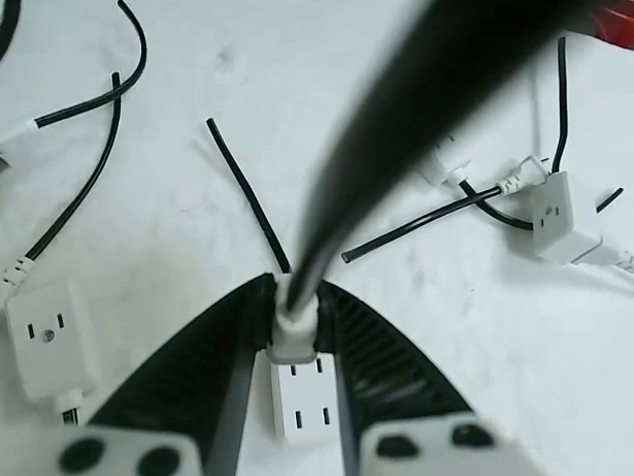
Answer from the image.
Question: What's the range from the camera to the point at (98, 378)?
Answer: Around 8.2 in

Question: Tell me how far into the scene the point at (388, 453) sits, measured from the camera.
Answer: Around 3.0 in

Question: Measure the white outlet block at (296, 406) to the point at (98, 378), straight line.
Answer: Around 3.5 in

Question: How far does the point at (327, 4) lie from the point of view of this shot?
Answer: Around 14.0 in

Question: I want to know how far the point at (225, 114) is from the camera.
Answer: Around 11.6 in

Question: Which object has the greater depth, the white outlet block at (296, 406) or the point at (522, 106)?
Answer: The point at (522, 106)

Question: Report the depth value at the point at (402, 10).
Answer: Around 14.4 in

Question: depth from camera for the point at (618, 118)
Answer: Around 13.5 in

